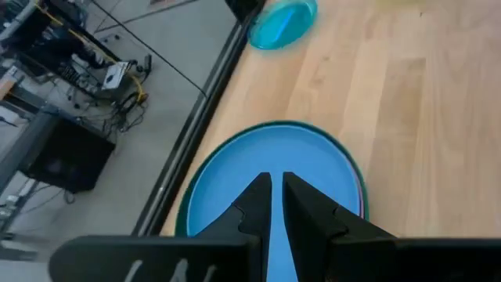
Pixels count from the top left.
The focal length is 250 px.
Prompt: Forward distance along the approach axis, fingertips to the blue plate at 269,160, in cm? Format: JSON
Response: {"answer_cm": 20.5}

